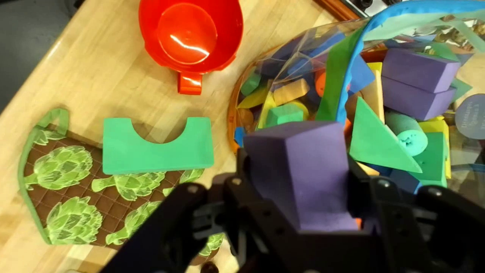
Prompt: Sweeping your eyes across this photo in one direction, from which side, left or right, should you start so that the purple foam block at column 425, row 71 is seen before the faceted purple block at column 295, row 150?
A: left B: right
Response: B: right

Prompt: Lowering the maximum range of a depth filter until one of the faceted purple block at column 295, row 150 or the purple foam block at column 425, row 71 is dropped, which goes first?
A: the purple foam block B: the faceted purple block
Response: A: the purple foam block

Prompt: A curtain drawn across the picture starting from the left side would cover which first, the purple foam block at column 425, row 71 or the faceted purple block at column 295, row 150?
A: the faceted purple block B: the purple foam block
Response: A: the faceted purple block

Prompt: Would the purple foam block at column 425, row 71 need a longer hook than the faceted purple block at column 295, row 150 to pull it in to the camera?
A: no B: yes
Response: B: yes

